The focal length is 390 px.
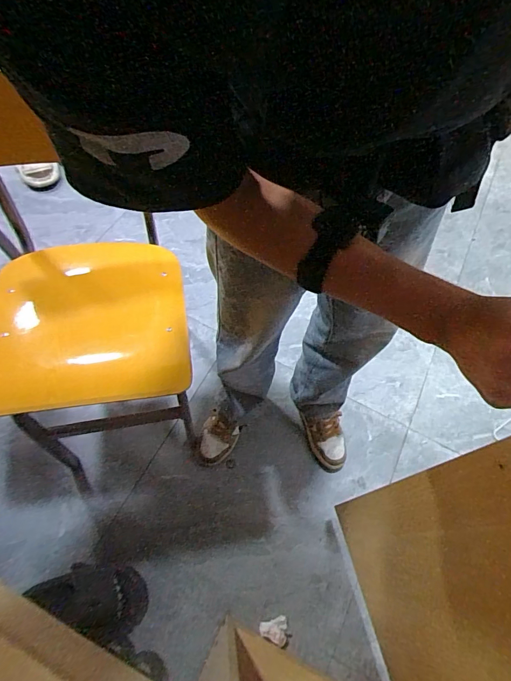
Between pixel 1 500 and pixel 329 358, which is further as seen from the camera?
pixel 1 500

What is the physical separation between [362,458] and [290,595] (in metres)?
0.379

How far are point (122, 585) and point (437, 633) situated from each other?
657mm

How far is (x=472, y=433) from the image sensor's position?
1.134 m

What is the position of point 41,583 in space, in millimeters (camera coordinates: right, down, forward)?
(-462, 525, 850)

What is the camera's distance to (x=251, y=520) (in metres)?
1.002

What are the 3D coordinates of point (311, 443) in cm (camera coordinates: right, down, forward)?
(15.3, 27.8, 106.7)

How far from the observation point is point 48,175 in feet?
4.550

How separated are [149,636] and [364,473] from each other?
0.627 meters

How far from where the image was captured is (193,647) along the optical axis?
0.840m

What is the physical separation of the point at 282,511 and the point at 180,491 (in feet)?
0.876

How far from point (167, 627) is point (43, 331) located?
0.689m

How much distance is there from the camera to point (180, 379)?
0.733m

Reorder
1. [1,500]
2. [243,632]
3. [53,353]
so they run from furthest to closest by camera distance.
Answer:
[1,500]
[243,632]
[53,353]

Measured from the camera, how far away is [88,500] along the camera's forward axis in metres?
0.981

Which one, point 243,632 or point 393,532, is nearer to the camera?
point 393,532

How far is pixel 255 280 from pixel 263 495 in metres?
0.684

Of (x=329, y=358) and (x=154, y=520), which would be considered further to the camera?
(x=154, y=520)

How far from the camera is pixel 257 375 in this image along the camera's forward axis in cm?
81.5

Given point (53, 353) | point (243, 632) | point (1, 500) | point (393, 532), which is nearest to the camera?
point (393, 532)

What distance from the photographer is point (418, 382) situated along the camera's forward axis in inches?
46.96

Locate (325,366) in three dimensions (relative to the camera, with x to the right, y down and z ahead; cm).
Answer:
(15.6, 5.8, 87.8)

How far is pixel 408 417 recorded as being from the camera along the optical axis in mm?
1131
